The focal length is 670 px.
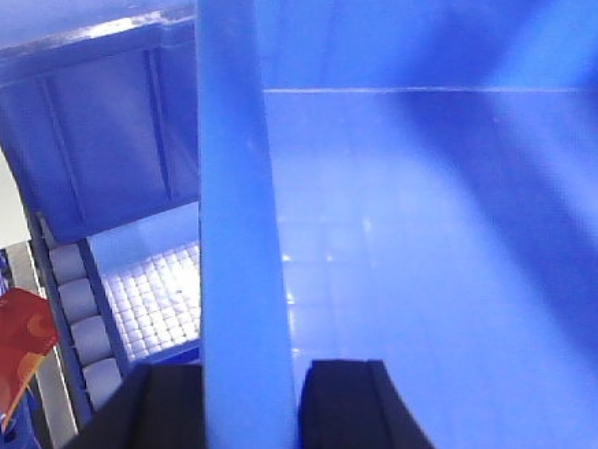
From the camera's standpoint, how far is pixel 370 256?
0.316 meters

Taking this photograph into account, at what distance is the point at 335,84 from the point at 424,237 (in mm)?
100

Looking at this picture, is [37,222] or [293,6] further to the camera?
[37,222]

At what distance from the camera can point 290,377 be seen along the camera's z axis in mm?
120

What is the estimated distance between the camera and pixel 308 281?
30.2cm

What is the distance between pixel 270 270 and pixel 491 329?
182mm

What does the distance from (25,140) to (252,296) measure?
1.190 feet

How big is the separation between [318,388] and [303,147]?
24.7cm

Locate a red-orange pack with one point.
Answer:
(15, 327)

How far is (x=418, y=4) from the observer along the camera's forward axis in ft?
1.096

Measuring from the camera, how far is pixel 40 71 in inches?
14.88

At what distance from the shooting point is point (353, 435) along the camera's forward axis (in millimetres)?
93

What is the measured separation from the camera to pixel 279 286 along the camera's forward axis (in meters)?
0.154

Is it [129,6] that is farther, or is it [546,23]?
[129,6]

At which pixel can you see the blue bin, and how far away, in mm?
(481, 252), 329 mm

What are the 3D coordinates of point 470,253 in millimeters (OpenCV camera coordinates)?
(80, 14, 327)

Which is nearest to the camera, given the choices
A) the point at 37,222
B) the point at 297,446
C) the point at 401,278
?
the point at 297,446

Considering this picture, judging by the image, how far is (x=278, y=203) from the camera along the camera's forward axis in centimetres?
32.0

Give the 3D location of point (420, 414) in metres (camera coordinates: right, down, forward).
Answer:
(0.048, 0.076, 0.277)
